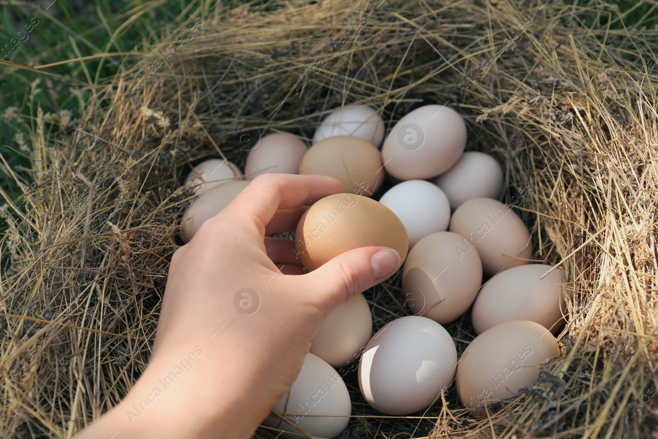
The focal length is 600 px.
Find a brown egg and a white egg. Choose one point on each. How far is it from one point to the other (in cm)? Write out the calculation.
Brown egg: pixel (347, 228), depth: about 29.4 cm
White egg: pixel (407, 365), depth: about 30.1 cm
Difference in the image plane: about 7.5 cm
Depth difference = 30.1 - 29.4 = 0.7 cm
Distance = sqrt(difference in the image plane^2 + depth difference^2) = sqrt(7.5^2 + 0.7^2) = 7.5 cm
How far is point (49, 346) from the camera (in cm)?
27.9
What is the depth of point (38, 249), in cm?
32.2
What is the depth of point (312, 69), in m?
0.405
